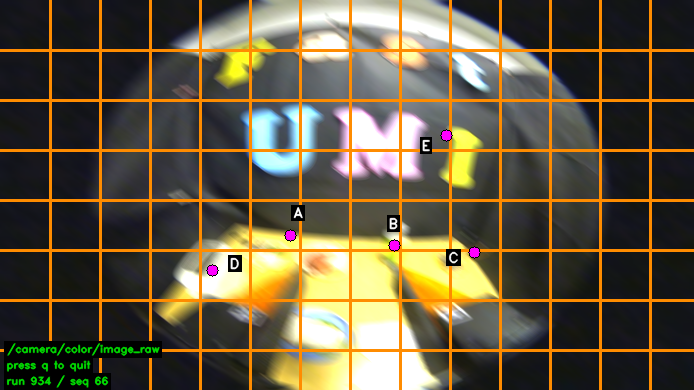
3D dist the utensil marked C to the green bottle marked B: 327 mm.
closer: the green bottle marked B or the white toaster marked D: The white toaster.
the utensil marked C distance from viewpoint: 534 mm.
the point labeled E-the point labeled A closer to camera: The point labeled E.
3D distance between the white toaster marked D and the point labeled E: 1003 mm.
